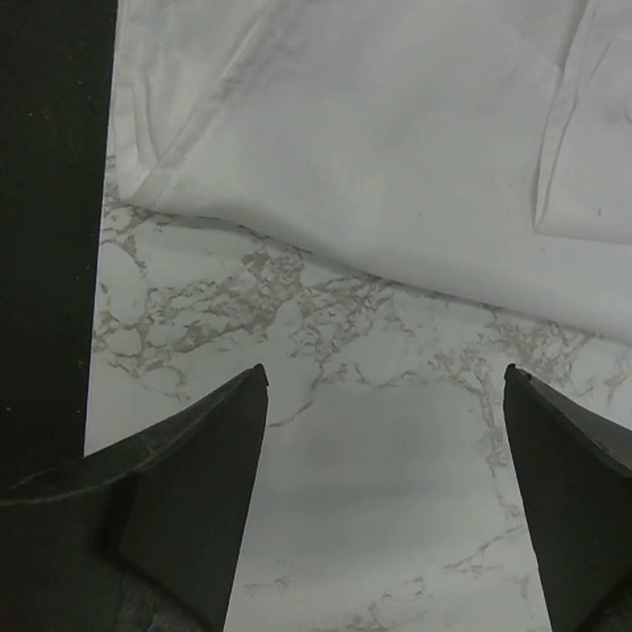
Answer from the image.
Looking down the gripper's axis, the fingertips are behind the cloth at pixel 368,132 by 7 centimetres.
